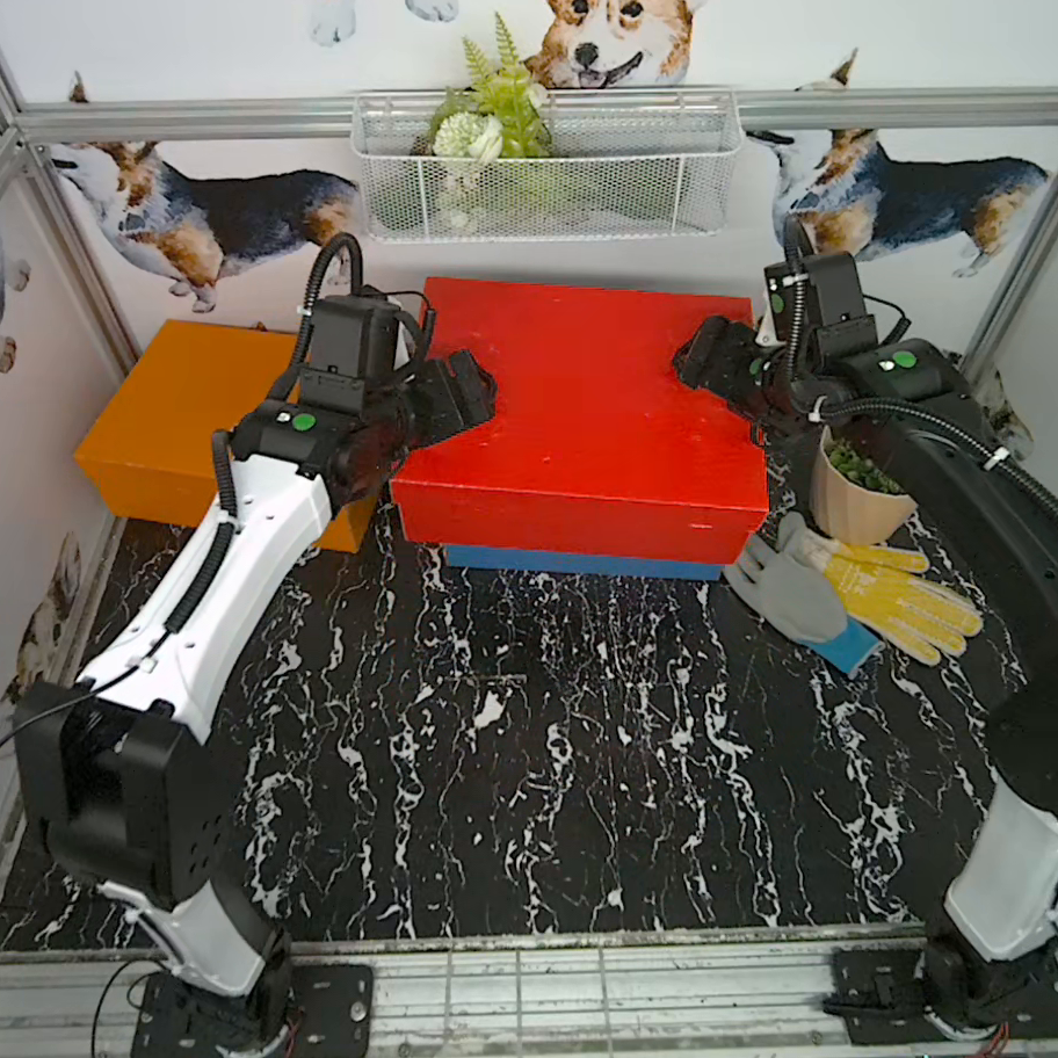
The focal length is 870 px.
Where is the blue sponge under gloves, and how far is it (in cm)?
(854, 645), 97.4 cm
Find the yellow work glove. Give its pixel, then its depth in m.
(872, 586), 1.019 m
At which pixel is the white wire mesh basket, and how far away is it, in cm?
(656, 162), 85.7 cm
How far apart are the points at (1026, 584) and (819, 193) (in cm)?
68.8
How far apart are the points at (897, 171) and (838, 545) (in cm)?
45.5
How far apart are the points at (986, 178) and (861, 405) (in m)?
0.64
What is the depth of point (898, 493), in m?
0.58
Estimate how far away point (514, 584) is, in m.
1.04
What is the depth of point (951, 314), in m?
1.19
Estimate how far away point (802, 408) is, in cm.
62.6
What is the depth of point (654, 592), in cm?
103.0
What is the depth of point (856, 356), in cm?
64.4
